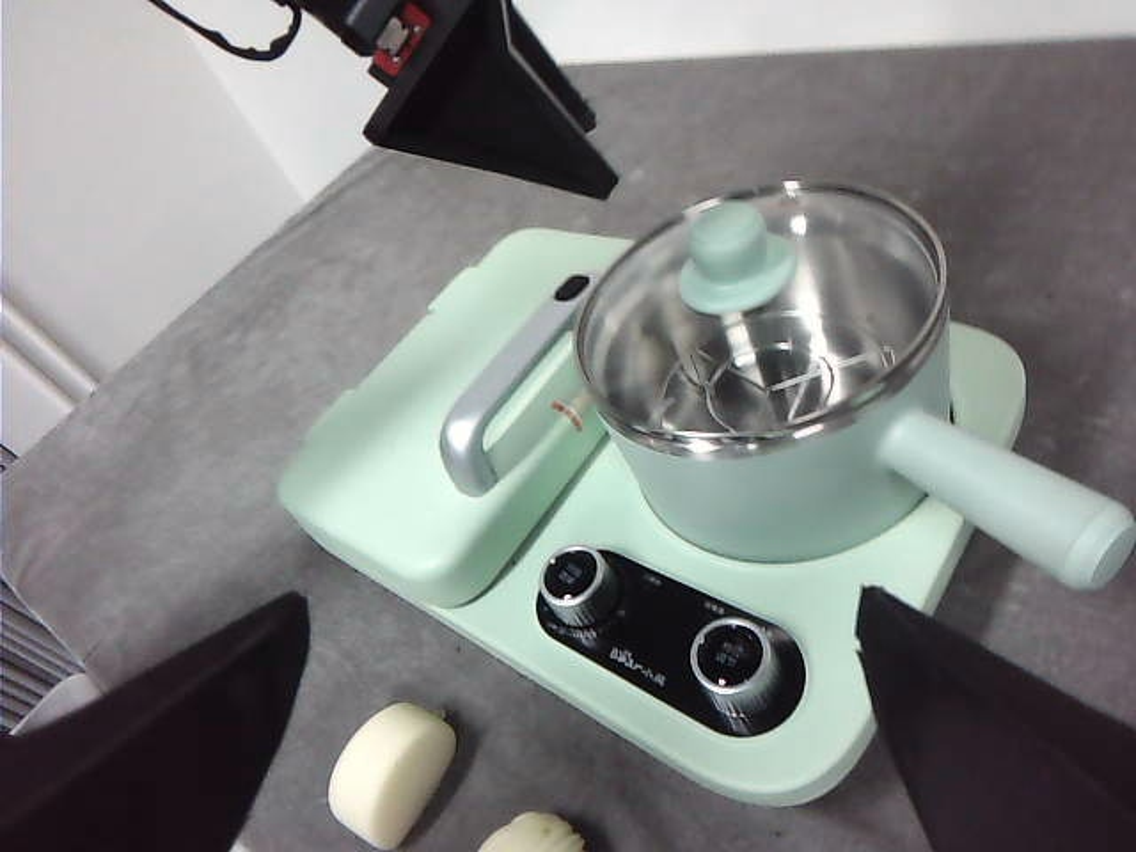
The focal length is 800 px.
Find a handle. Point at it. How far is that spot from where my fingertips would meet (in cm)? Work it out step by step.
Where the fingertips would meet: at (588, 615), depth ≈ 12.3 cm
Handle: at (1067, 528), depth ≈ 25.5 cm
Forward = object depth − fingertip depth = 25.5 − 12.3 = 13.2 cm
Right of the fingertips ≈ 15.3 cm
Down from the fingertips ≈ 0.4 cm
Distance = √(forward² + right² + down²) = √(13.2² + 15.3² + 0.4²) = 20.2 cm
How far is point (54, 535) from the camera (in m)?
0.69
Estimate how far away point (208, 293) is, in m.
0.89
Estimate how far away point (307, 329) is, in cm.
75.8
